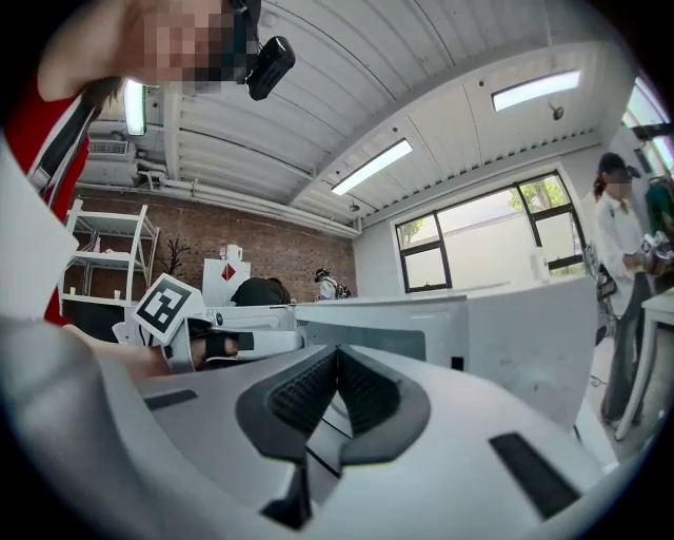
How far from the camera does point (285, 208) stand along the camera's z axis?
2.21 metres

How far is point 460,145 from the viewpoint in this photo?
1.38 meters

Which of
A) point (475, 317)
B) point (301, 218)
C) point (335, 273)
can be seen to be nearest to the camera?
point (475, 317)

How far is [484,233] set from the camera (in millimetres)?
1881

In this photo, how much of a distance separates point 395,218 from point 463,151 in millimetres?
1596

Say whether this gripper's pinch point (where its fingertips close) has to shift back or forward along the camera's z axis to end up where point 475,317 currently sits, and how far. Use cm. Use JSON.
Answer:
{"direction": "back", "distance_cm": 3.2}

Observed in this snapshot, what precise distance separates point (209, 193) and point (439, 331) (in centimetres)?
241.3

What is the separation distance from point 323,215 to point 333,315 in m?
3.05

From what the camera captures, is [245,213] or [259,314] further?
[245,213]

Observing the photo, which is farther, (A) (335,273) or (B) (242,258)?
(A) (335,273)

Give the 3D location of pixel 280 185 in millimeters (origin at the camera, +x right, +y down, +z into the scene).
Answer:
(-845, -1189, 2096)

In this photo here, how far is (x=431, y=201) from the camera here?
232.6cm

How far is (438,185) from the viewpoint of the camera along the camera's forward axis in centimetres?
215.2

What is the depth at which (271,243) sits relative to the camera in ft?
7.65

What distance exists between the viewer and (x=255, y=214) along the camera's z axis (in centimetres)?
221.1

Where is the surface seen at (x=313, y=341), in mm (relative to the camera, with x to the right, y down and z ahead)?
(-54, 160, 320)

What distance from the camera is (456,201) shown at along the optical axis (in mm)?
2173

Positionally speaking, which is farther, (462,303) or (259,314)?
(259,314)

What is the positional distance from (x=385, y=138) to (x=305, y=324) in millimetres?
2003

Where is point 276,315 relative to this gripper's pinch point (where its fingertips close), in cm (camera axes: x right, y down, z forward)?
(-11.0, 4.0, 17.5)

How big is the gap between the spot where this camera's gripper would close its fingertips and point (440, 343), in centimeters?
8.9

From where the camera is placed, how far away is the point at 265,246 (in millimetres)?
2264

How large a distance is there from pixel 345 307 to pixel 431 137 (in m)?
2.20

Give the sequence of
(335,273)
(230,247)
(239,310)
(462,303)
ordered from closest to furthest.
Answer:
(462,303), (239,310), (230,247), (335,273)

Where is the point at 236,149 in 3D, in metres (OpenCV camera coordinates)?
(-1.165, -1.340, 1.383)

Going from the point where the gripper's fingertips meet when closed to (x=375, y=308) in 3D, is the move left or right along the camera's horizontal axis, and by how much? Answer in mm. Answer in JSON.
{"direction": "right", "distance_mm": 44}

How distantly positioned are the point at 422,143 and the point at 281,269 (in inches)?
101.01
